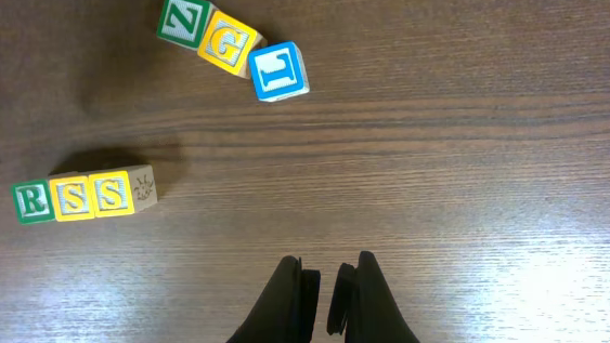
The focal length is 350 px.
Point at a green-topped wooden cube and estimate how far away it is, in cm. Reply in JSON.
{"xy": [31, 198], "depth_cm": 24.7}
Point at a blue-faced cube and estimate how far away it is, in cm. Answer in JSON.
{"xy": [277, 68], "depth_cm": 21.7}
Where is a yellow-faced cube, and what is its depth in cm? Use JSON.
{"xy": [70, 193], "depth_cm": 24.2}
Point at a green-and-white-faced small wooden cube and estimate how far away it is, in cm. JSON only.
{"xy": [189, 11], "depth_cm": 22.0}
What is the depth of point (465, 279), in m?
0.247
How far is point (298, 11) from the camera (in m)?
0.242
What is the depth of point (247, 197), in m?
0.259
